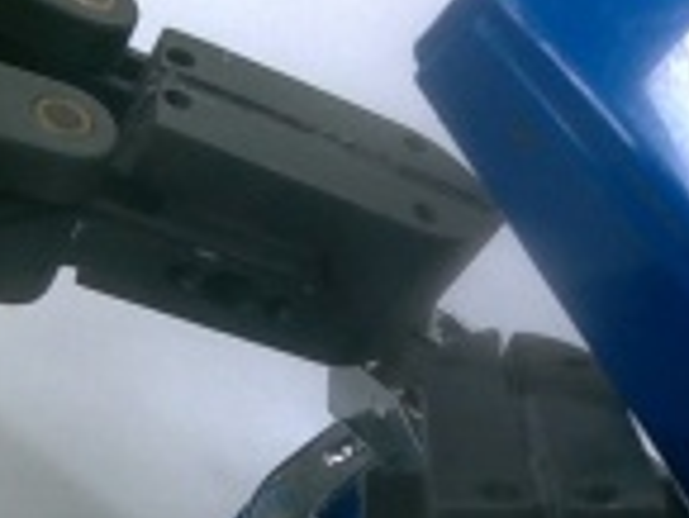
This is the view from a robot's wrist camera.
Question: Compute the depth of the spot at pixel 634,163 in camera coordinates.
Answer: Measured from the camera, the spot at pixel 634,163 is 69 millimeters away.

Question: How far is the spot at pixel 277,325 from where the picture was taken?
Answer: Looking through the camera, the spot at pixel 277,325 is about 105 millimeters away.

Question: Which is closer to where the photo was taken from, the spot at pixel 92,496 or the spot at pixel 178,168?
Answer: Between the spot at pixel 92,496 and the spot at pixel 178,168, the lens is nearest to the spot at pixel 178,168.

Question: What's the as-the-crow-flies distance from the spot at pixel 92,496 to the spot at pixel 296,163?
Answer: distance from the spot at pixel 92,496 to the spot at pixel 296,163 is roughly 80 millimeters

